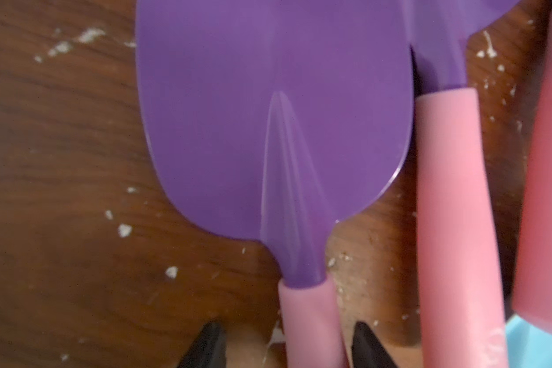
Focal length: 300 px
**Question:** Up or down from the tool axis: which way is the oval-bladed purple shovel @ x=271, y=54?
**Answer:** up

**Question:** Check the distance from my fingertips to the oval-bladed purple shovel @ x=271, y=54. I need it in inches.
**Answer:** 3.1 inches

